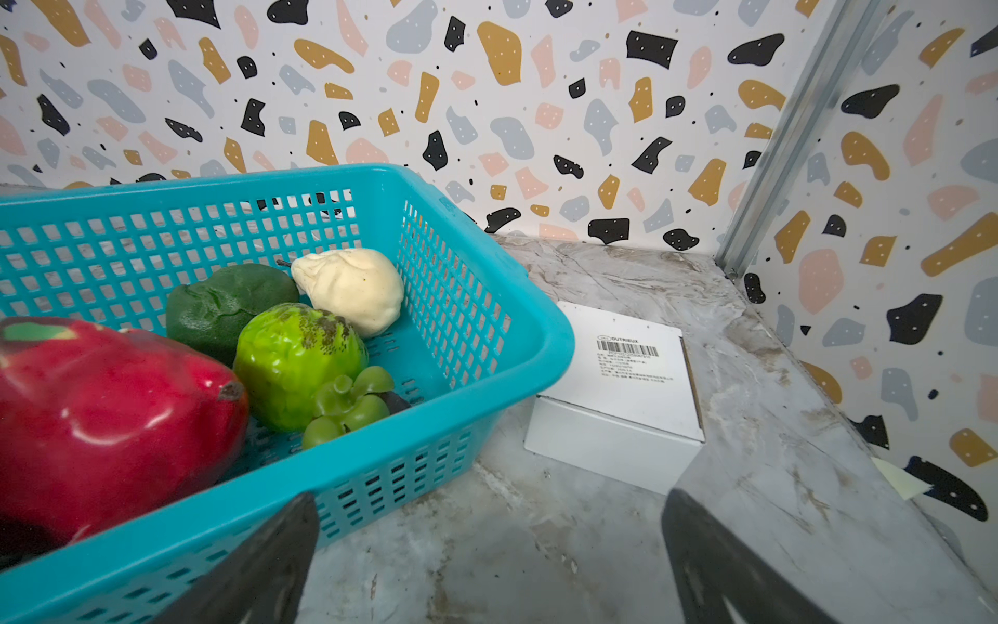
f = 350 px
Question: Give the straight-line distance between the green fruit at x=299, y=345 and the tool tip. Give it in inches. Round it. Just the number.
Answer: 6

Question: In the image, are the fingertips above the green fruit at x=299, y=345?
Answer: no

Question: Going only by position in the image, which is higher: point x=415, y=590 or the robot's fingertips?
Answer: the robot's fingertips

